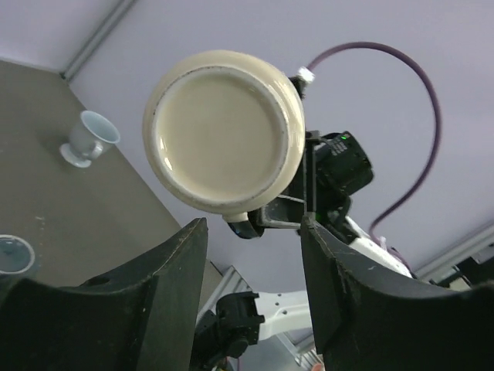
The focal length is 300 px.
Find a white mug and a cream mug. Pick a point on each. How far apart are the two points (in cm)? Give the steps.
White mug: at (93, 135), depth: about 58.8 cm
Cream mug: at (224, 127), depth: about 15.4 cm
Offset across the image: about 30.3 cm
Depth offset = 58.8 - 15.4 = 43.4 cm
Distance = sqrt(offset across the image^2 + depth offset^2) = sqrt(30.3^2 + 43.4^2) = 52.9 cm
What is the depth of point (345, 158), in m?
0.347
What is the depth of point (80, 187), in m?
0.603
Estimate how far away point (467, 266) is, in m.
0.795
